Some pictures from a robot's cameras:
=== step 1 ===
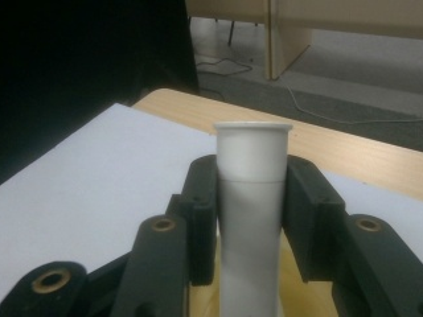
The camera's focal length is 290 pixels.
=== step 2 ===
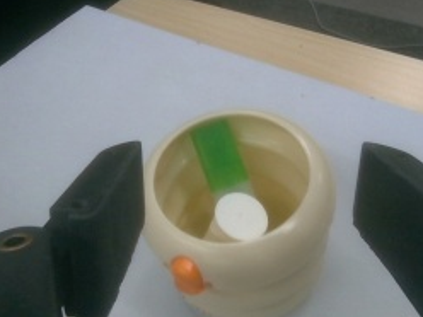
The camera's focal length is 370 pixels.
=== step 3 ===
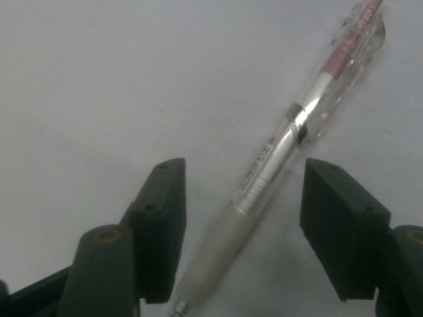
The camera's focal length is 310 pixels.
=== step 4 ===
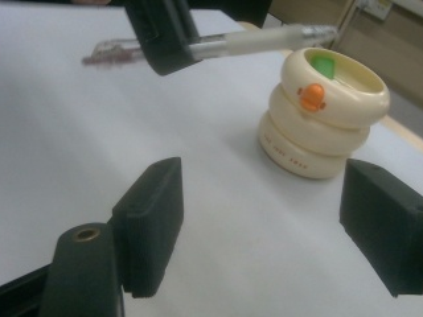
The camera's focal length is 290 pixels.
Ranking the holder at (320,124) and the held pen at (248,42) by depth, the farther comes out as the holder.
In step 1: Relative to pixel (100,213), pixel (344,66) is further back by 1.5 m.
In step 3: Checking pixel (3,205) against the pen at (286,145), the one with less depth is the pen at (286,145).
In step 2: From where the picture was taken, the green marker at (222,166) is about 0.2 m away.
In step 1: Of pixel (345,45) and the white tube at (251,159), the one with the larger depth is pixel (345,45).
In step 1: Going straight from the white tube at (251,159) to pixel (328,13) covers 1.6 m.
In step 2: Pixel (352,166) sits 0.3 m from the camera.
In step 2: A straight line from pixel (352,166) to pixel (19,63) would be 0.4 m long.
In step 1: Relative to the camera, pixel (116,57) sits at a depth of 1.1 m.
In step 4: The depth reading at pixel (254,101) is 0.4 m.
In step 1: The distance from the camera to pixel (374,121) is 1.4 m.
